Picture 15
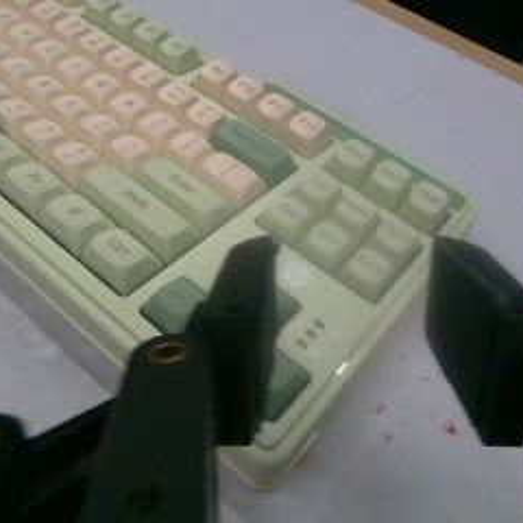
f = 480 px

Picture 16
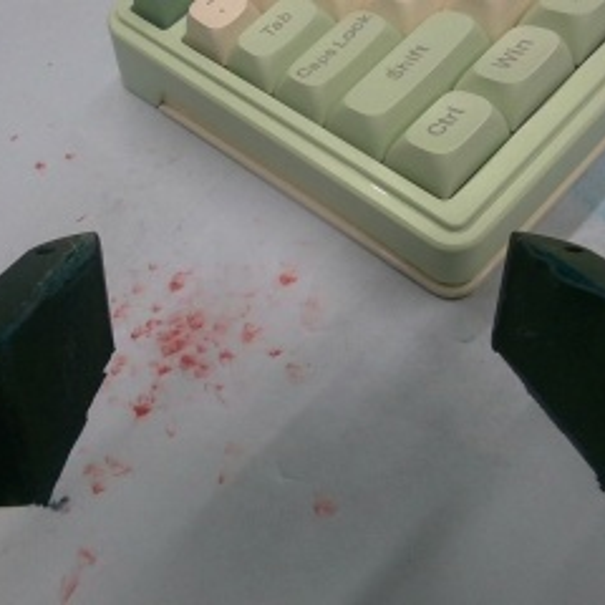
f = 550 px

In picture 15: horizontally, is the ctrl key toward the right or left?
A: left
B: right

A

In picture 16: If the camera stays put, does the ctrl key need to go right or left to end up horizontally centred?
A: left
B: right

A

